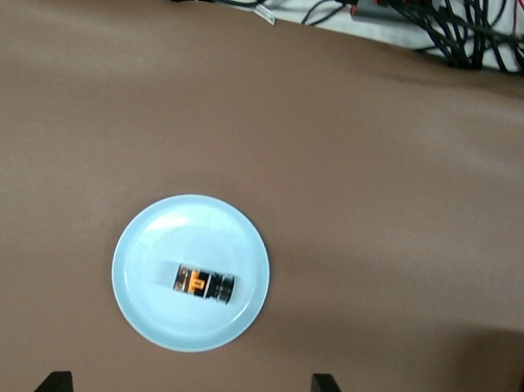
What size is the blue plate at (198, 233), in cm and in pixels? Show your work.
True size ≈ 18.6 cm
Opposite edges: (190, 195), (190, 351)
Size in the image = 351 - 195 = 156 px
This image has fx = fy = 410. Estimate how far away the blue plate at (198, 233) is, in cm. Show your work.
Distance from the camera = focal length * true size / size in the image = 410 * 18.6 / 156 = 48.9 cm
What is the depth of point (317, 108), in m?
0.487
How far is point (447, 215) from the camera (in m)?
0.492
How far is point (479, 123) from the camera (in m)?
0.488
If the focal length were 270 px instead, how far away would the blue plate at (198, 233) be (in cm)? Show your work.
Distance from the camera = focal length * true size / size in the image = 270 * 18.6 / 156 = 32.2 cm
